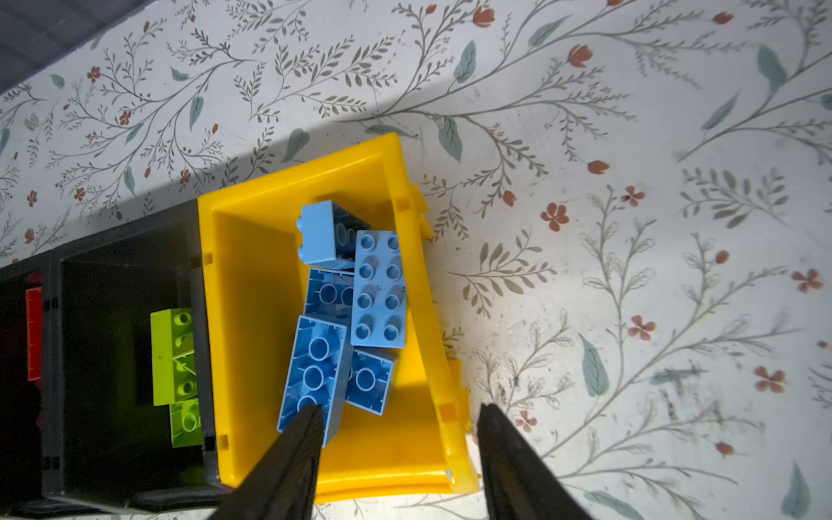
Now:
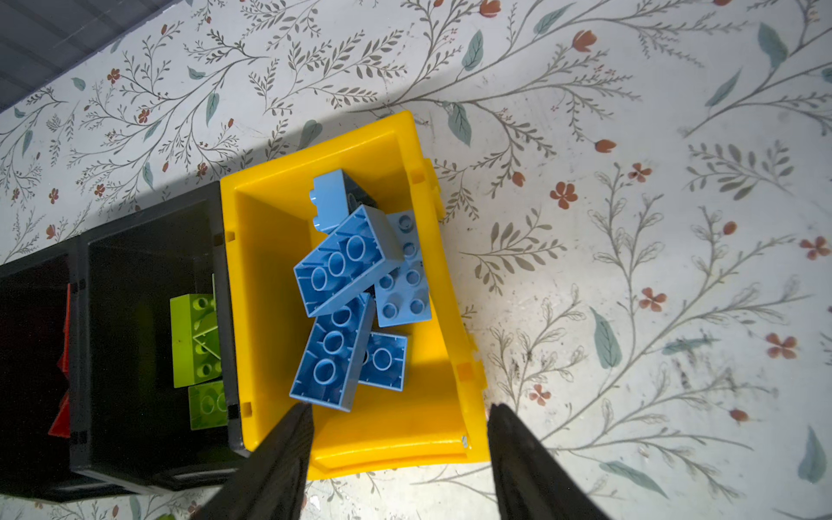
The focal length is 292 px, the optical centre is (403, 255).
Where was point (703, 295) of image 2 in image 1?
[692, 325]
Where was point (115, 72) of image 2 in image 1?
[95, 70]
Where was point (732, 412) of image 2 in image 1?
[718, 445]
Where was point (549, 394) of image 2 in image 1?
[535, 421]
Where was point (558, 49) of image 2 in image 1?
[553, 64]
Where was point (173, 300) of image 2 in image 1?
[153, 315]
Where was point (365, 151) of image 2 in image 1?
[348, 174]
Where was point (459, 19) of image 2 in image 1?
[452, 27]
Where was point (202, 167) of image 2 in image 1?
[185, 173]
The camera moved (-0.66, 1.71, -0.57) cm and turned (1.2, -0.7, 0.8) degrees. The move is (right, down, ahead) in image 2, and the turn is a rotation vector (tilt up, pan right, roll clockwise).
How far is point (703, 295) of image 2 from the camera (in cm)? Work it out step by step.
Match in image 1: (692, 325)
Lens distortion: small
With the camera's turn undone = (692, 325) rotated by (-1.2, 0.7, -0.8) degrees = (702, 328)
Parallax in y = 328 − 295 = 33 px
Pixels from centre = 328 − 255 = 73 px
Depth = (focal length × move down − pixels from centre × move ahead) ÷ parallax = (292 × 1.71 − 73 × (-0.57)) ÷ 33 = (499.32 − (-41.61)) ÷ 33 = 540.93 ÷ 33 = 16.4 cm
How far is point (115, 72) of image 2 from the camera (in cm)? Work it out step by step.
Match in image 1: (95, 70)
Lens distortion: small, but non-square pixels can throw off triangulation
Depth ≈ 33.6 cm
